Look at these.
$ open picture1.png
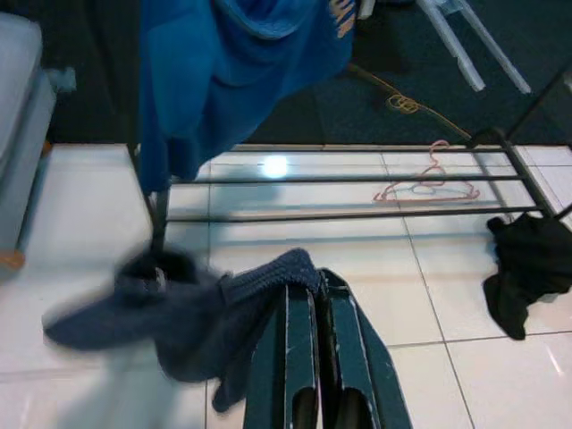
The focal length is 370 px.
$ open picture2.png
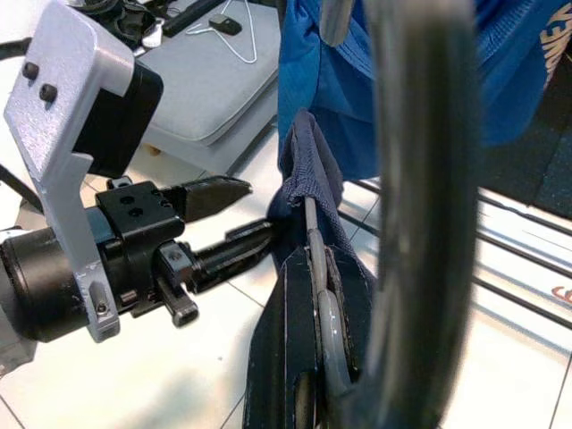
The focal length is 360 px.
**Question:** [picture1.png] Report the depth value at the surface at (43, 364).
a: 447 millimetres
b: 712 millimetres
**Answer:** b: 712 millimetres

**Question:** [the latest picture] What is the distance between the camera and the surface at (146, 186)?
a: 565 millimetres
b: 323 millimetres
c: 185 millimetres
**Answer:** c: 185 millimetres

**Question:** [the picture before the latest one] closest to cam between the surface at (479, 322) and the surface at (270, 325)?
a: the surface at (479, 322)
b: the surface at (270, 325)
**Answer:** b: the surface at (270, 325)

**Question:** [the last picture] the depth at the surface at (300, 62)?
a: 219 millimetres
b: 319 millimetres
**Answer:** b: 319 millimetres

